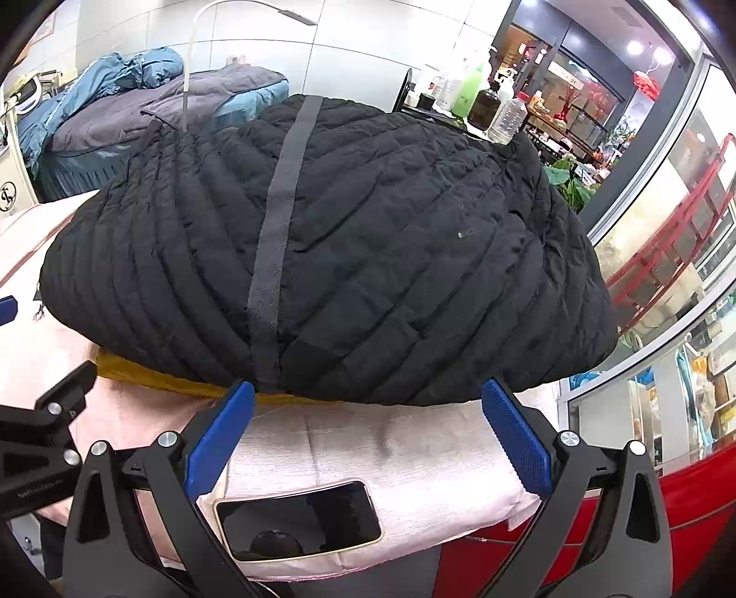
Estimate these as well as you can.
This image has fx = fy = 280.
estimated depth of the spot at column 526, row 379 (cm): 16
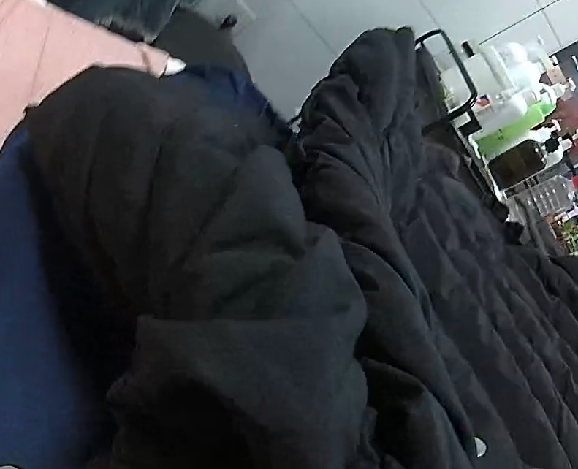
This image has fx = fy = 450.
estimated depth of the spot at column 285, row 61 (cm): 132
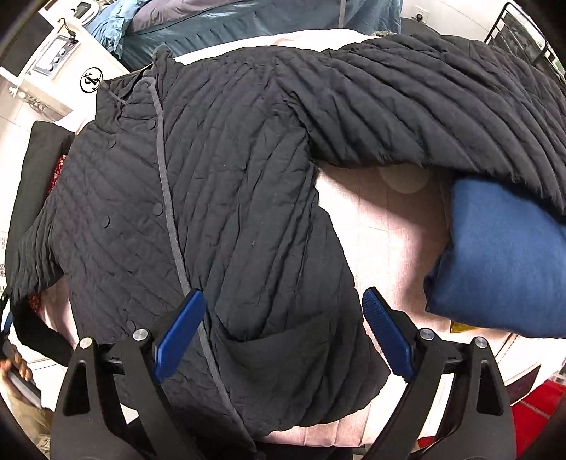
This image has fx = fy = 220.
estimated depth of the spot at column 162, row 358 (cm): 6
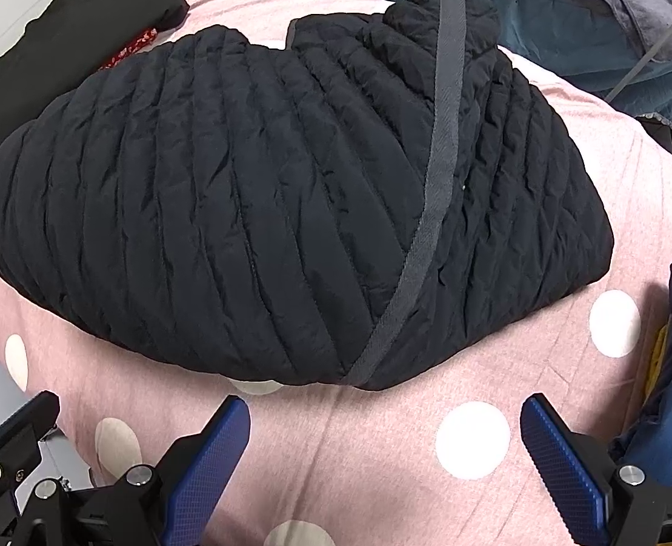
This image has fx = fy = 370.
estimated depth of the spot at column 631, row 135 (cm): 36
